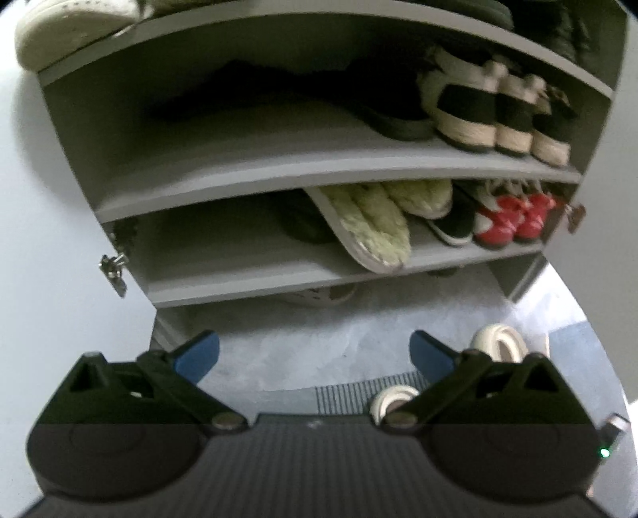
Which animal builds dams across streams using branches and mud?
Beavers build dams across streams with branches and mud.
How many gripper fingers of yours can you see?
Two fingers.
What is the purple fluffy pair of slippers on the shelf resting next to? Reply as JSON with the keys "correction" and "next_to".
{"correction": "The fluffy slippers are pale yellow-green, not purple.", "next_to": "other shoes"}
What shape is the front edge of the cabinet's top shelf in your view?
Gently curved.
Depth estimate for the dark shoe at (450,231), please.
Roughly 0.443 meters.
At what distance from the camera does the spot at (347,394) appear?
It's about 0.486 meters away.
